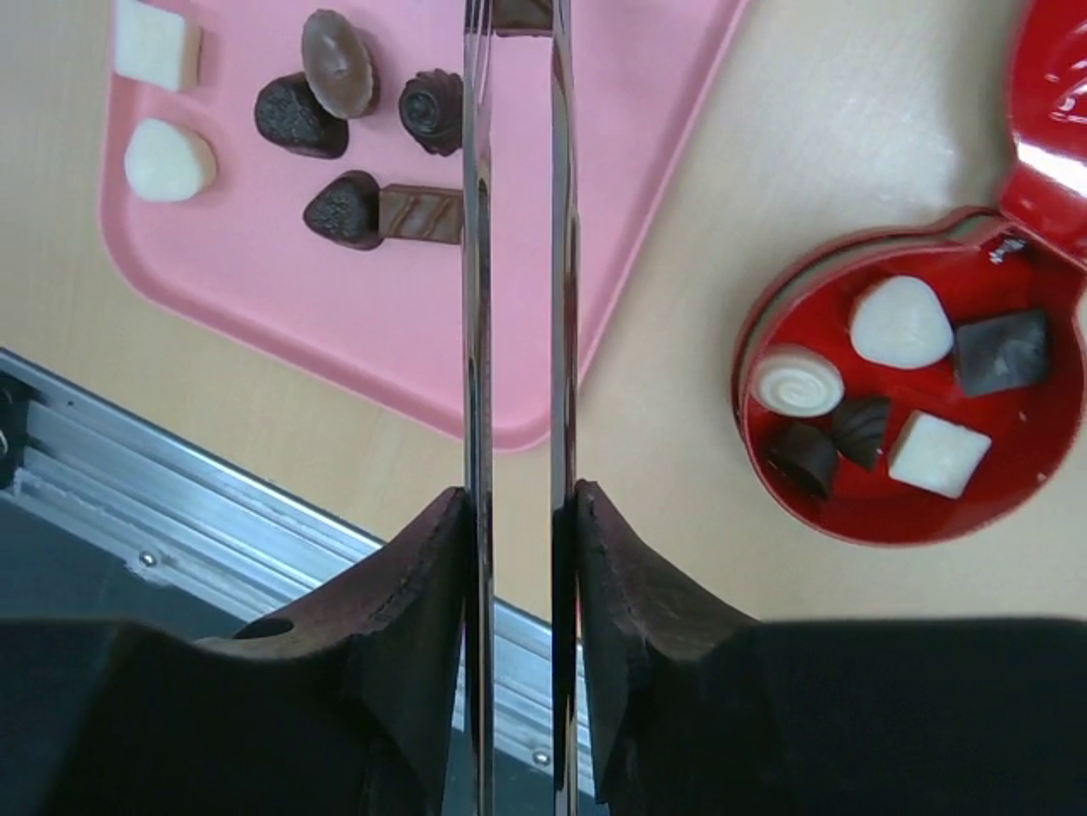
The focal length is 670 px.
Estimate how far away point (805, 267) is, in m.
0.240
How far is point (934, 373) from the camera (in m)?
0.247
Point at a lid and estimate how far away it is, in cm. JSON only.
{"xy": [1043, 196], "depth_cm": 20.8}
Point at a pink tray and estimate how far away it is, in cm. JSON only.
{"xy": [231, 259], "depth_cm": 29.0}
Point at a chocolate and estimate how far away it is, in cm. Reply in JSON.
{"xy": [432, 101], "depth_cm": 23.6}
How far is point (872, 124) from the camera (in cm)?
22.9
